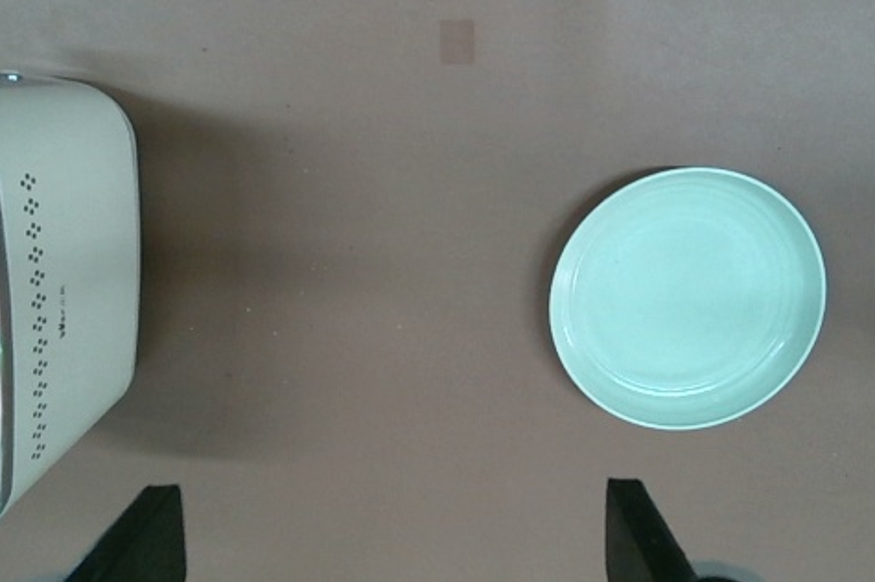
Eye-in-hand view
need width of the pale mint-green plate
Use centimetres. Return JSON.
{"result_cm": 19.8}
